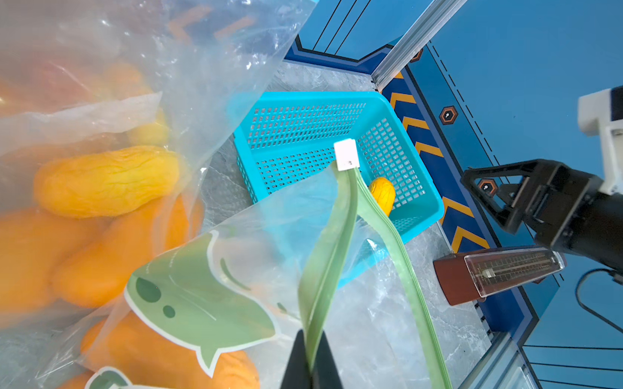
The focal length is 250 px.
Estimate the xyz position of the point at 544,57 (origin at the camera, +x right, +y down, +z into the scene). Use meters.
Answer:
(0.463, -0.255, 0.501)

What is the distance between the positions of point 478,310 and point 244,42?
28.67 inches

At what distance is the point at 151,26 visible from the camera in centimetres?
12.4

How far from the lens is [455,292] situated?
52.7 centimetres

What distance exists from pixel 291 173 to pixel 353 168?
33.7 centimetres

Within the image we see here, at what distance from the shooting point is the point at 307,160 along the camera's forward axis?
0.489 meters

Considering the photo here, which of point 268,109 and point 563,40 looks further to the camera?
point 563,40

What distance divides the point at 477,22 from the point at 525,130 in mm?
258

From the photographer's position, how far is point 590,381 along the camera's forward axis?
0.504m

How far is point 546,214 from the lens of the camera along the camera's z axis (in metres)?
0.220

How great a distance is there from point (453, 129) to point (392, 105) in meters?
0.203

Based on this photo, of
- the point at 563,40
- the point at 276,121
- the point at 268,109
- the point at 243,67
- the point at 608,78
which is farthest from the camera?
the point at 563,40

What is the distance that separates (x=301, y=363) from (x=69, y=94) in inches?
7.06

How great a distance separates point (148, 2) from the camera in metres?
0.113

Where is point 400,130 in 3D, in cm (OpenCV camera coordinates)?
(17.7, -12.0, 50.6)

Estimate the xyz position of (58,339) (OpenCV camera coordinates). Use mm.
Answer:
(-241, 130, 238)

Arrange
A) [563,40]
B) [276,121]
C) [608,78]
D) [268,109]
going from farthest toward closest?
[563,40]
[608,78]
[276,121]
[268,109]

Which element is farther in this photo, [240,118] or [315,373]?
[240,118]

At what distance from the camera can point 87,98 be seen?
0.150 meters

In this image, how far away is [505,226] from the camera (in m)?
0.237

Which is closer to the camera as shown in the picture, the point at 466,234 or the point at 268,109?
the point at 268,109

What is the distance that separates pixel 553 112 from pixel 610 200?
402 millimetres

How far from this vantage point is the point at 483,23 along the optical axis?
0.576 metres
